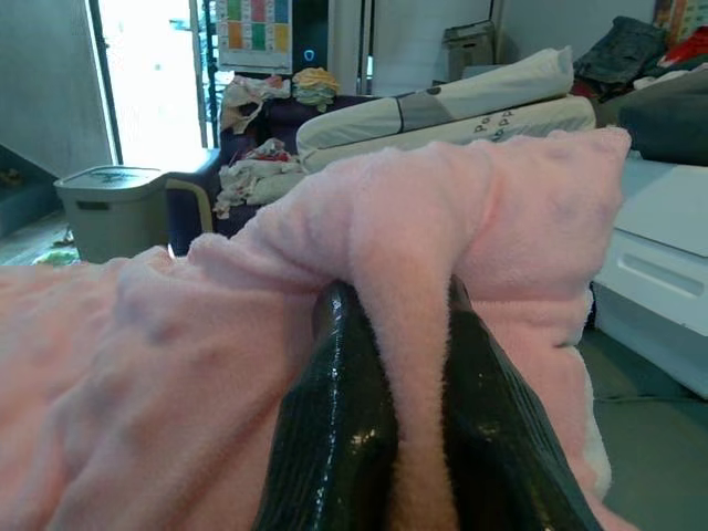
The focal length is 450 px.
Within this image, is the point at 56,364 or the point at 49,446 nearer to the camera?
the point at 49,446

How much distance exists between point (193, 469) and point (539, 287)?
3.44 inches

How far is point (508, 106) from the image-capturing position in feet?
3.024

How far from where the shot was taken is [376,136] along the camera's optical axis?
40.10 inches

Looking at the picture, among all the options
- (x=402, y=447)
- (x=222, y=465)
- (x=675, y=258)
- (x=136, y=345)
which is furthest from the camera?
(x=675, y=258)

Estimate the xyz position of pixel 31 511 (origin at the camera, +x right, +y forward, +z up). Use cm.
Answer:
(-6.9, 9.7, -5.3)

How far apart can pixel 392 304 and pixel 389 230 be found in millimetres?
13

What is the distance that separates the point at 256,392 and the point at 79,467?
0.042 m

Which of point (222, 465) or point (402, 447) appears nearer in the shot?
point (402, 447)

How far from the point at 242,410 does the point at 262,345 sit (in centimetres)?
1.5

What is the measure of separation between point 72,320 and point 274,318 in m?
0.089

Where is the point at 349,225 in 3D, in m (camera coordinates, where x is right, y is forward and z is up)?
(-0.001, 0.083, 0.006)

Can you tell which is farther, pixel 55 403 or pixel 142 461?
pixel 55 403

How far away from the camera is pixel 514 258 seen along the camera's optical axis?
0.107 meters

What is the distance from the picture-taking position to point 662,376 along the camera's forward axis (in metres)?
0.654

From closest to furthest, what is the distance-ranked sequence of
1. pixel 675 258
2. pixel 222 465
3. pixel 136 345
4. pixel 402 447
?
pixel 402 447
pixel 222 465
pixel 136 345
pixel 675 258

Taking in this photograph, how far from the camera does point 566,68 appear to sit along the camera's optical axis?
88.1cm

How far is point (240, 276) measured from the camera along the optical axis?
11.1 centimetres

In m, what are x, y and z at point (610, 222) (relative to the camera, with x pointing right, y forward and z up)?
(0.071, 0.125, 0.010)

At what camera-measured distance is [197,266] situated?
0.122 meters

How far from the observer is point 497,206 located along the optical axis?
0.108 metres

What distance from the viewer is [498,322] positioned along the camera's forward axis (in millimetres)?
111

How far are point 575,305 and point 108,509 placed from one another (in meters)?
0.116
